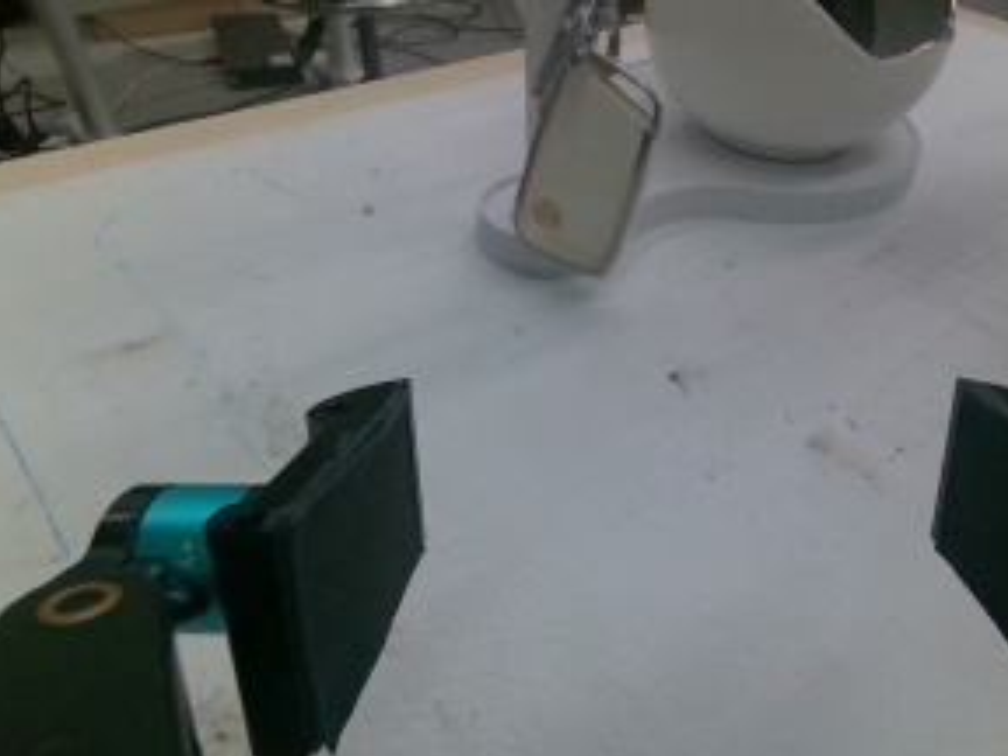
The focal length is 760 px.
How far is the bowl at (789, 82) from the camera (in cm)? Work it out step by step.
Physical span ≈ 11.3 cm
Edges: (663, 80), (932, 80)
Span in the image = 932 - 663 = 269 px
Depth = focal length × physical span / span in the image = 760 × 11.3 / 269 = 31.9 cm
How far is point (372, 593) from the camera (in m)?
0.09
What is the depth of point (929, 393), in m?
0.26
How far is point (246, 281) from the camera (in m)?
0.28
